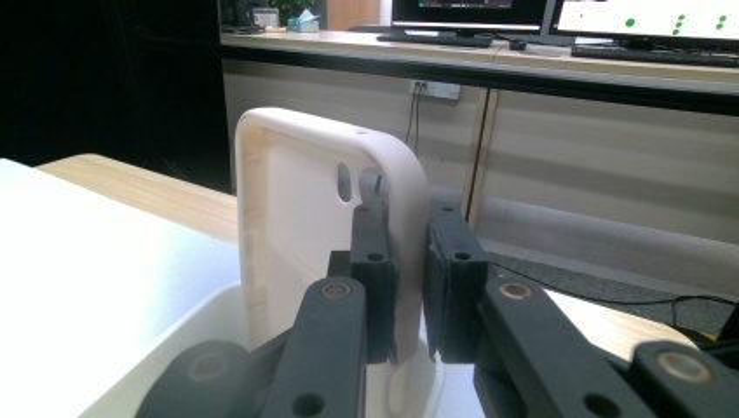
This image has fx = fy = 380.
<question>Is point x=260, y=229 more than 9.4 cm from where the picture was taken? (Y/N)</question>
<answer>Y</answer>
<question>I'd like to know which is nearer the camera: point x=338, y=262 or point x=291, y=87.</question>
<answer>point x=338, y=262</answer>
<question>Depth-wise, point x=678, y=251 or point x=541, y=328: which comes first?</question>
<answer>point x=541, y=328</answer>
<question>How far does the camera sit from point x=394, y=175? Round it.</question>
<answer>approximately 9 cm</answer>
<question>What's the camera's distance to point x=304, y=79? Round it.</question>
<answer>approximately 148 cm</answer>
